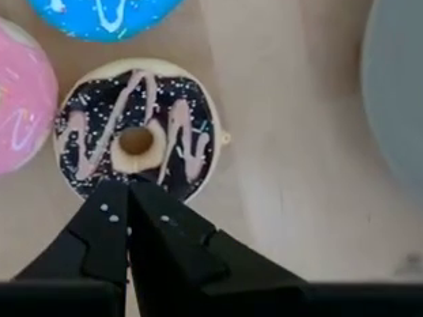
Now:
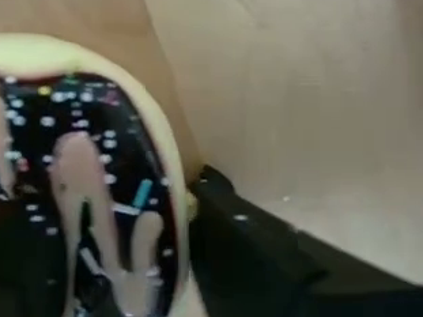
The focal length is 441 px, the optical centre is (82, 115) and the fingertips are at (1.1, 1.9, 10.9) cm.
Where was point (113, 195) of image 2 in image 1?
[192, 124]
